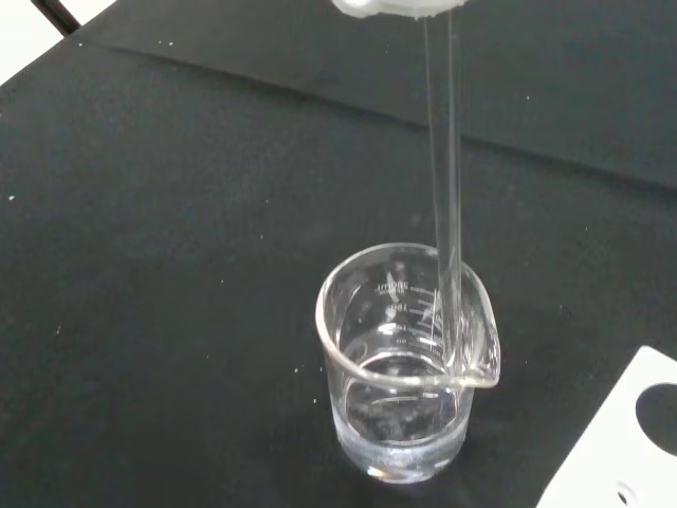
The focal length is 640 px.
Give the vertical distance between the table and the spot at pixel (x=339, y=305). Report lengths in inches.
Approximately 3.2 in
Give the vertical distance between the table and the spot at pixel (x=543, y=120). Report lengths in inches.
Approximately 0.0 in
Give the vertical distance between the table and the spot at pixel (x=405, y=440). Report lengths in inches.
Approximately 1.8 in
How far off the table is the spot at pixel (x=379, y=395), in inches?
Approximately 3.2 in
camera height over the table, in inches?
Approximately 11.8 in
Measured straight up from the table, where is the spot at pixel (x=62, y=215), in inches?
Approximately 0.0 in
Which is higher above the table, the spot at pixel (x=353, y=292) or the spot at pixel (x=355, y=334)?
The spot at pixel (x=353, y=292)
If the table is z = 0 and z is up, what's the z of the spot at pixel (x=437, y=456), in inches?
Approximately 0.8 in
